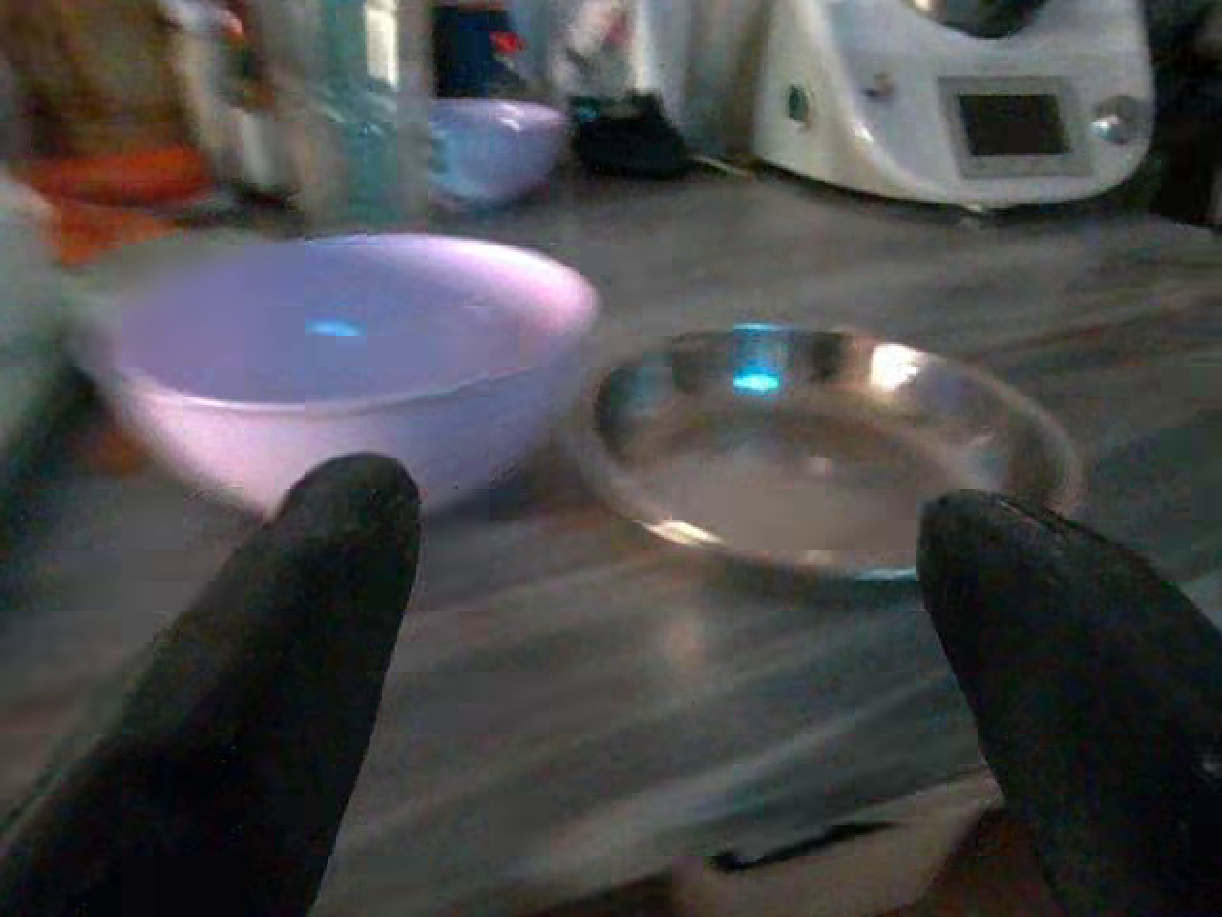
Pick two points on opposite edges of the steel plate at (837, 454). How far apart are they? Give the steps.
Actual size ≈ 16.0 cm
Edges: (575, 423), (1079, 484)
Size in the image = √((1079 − 575)² + (484 − 423)²) = 508 px
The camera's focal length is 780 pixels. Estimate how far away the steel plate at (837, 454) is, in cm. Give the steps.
Distance = focal length × actual size / size in the image = 780 × 16.0 / 508 = 24.6 cm
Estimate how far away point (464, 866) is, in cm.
15.6
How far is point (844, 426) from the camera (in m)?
0.282
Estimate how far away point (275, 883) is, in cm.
6.5
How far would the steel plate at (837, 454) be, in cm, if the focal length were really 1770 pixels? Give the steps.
Distance = focal length × actual size / size in the image = 1770 × 16.0 / 508 = 55.7 cm
